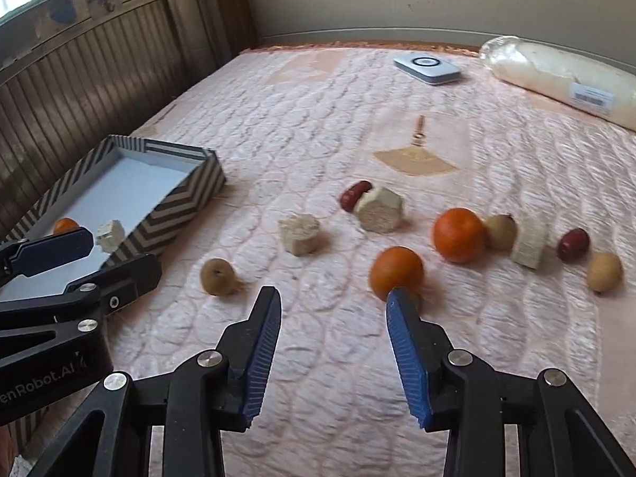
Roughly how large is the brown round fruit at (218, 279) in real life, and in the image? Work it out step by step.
True size ≈ 2.5 cm
Edges: (208, 260), (227, 295)
Size in pixels = √((227 - 208)² + (295 - 260)²) = 40 px
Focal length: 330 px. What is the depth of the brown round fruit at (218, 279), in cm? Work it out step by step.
Distance = focal length · true size / size in pixels = 330 · 2.5 / 40 = 20.6 cm
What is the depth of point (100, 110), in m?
0.471
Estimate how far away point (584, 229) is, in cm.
17.4
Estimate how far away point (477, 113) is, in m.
0.325
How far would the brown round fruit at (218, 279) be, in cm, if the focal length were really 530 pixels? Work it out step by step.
Distance = focal length · true size / size in pixels = 530 · 2.5 / 40 = 33.1 cm
